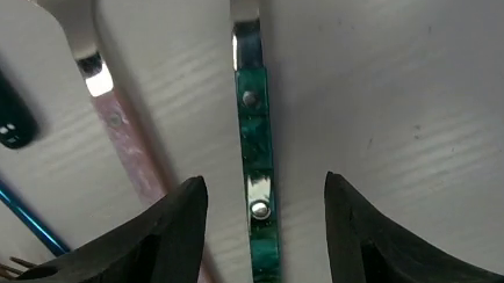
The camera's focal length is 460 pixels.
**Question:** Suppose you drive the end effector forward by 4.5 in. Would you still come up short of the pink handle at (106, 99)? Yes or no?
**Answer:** No.

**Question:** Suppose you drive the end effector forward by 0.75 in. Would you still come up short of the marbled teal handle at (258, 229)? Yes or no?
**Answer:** No.

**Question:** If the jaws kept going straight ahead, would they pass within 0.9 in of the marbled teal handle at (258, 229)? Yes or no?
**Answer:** No.

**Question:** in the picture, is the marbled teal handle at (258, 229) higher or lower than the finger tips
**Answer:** Lower.

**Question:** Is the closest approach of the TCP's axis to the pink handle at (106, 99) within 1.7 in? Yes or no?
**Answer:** No.

